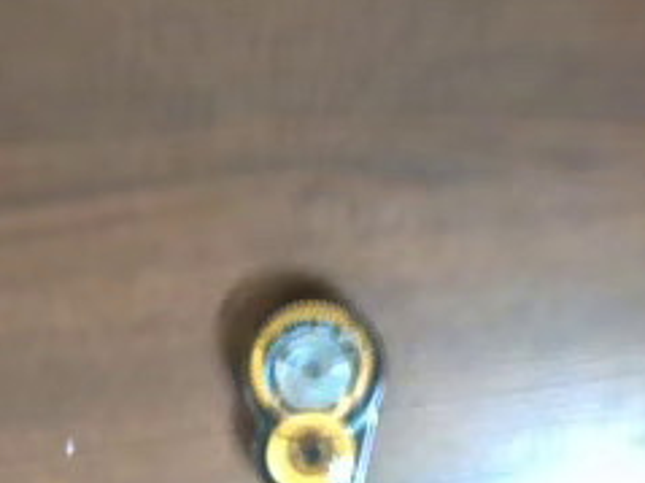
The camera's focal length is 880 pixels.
What is the depth value of the point at (433, 379)?
1: 11.8 inches
2: 19.6 inches
-> 1: 11.8 inches
The point at (28, 349) — depth?
1: 11.1 inches
2: 6.3 inches
3: 19.5 inches
-> 1: 11.1 inches
How long would a straight line from the point at (49, 160) to the point at (182, 39) be?
1: 2.2 inches
2: 1.1 inches
-> 1: 2.2 inches
What is the Euclidean distance between the point at (406, 244) and the point at (28, 349)?
1: 5.0 inches
2: 2.8 inches
-> 1: 5.0 inches
how far away is the point at (406, 244) from the camera in this shot
1: 7.8 inches
2: 11.6 inches
-> 2: 11.6 inches
Give the 3D distance separating the point at (433, 379) and the point at (114, 344).
1: 4.2 inches
2: 2.9 inches
3: 2.0 inches
4: 6.1 inches
-> 1: 4.2 inches
Is the point at (335, 122) less than 20 inches away from where the picture was taken?
1: No
2: Yes
-> 2: Yes
Under 5 inches from the camera, the point at (49, 160)?
1: No
2: Yes
-> 1: No
